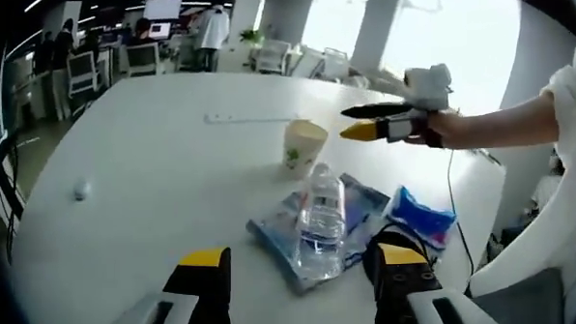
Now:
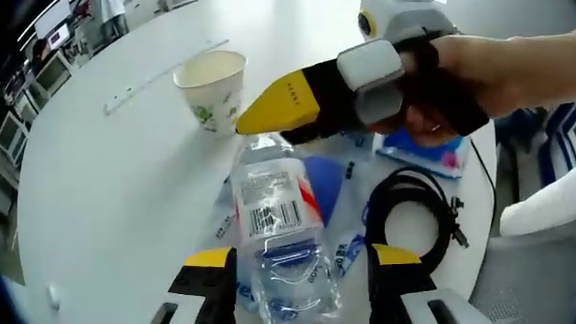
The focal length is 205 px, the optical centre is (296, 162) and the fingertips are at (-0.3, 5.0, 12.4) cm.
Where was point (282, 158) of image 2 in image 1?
[336, 185]
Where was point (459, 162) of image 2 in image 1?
[445, 240]
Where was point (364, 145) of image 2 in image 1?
[378, 208]
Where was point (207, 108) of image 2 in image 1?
[298, 151]
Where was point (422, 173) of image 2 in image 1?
[416, 238]
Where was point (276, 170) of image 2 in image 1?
[332, 188]
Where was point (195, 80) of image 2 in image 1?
[297, 130]
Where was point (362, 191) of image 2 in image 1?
[370, 231]
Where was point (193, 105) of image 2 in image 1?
[288, 146]
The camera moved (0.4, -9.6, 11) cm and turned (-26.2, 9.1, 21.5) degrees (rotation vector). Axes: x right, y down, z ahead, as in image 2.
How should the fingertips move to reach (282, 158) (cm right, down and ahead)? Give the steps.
Match in image 1: (336, 185)
Lens distortion: small
With the camera's turn undone = (336, 185) rotated by (26.2, -9.1, -21.5) degrees = (292, 79)
Parallax in y = 79 - 158 = -79 px
Pixels from centre = 79 - 162 = -83 px
Depth = (focal length * move down - pixels from centre * move ahead) / parallax = (205 * (-9.6) - (-83) * 11) / (-79) = (-1968 - (-913)) / (-79) = -1055 / (-79) = 13.4 cm
Right of the camera = (x - centre x) * depth / focal length = (282 - 296) * 13.4 / 205 = -0.9 cm
Down from the camera = (y - centre y) * depth / focal length = (158 - 162) * 13.4 / 205 = -0.3 cm
Offset = (right, down, depth) - fingertips = (-0.9, -0.3, 13.4) - (-0.3, 5.0, 12.4) = (-0.6, -5.3, 1.0) cm
Would closing now pinch that exact spot? no
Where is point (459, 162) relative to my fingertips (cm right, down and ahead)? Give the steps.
Match in image 1: (445, 240)
Lens distortion: too large to triangulate
Estimated depth ~ 21.7 cm
Right of the camera ~ 22.4 cm
Down from the camera ~ 0.1 cm
Offset = (right, down, depth) - fingertips = (22.4, 0.1, 21.7) - (-0.3, 5.0, 12.4) = (22.7, -4.9, 9.3) cm
Would closing now pinch that exact spot? no
